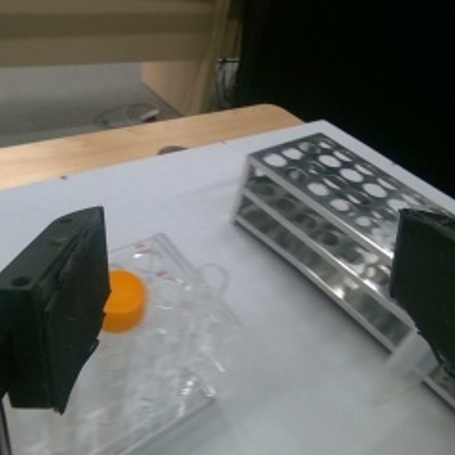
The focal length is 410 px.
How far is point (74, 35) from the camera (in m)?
1.432
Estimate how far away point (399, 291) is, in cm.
10.0
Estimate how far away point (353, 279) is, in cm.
29.7
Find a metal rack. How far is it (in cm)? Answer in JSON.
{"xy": [321, 201], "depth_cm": 30.3}
